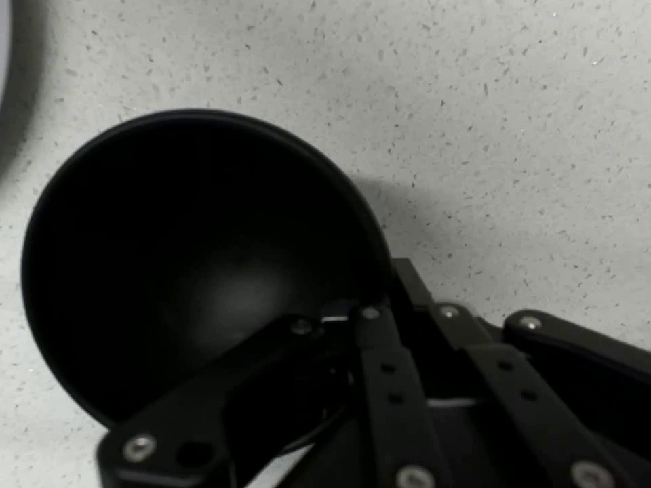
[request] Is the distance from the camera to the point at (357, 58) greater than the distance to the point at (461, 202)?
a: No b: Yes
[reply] a
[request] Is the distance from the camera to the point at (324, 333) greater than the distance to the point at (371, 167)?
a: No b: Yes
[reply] a
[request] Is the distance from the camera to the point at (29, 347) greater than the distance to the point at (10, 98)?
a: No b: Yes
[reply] b
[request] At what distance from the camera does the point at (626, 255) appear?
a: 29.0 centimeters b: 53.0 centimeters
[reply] a
